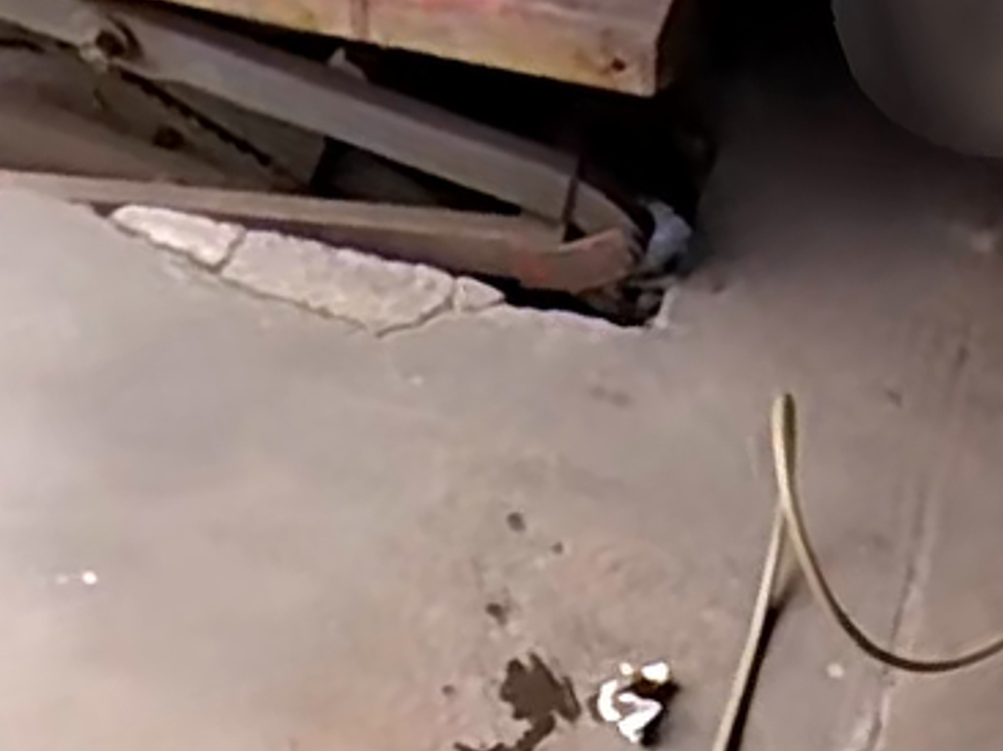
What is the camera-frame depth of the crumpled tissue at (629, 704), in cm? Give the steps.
Edges: (665, 663), (629, 743)
True size across the line of sight ≈ 9.1 cm
Apparent size = √((665 − 629)² + (743 − 663)²) = 88 px
Focal length ≈ 1630 px
Distance = focal length × true size ÷ apparent size = 1630 × 9.1 ÷ 88 = 168.6 cm
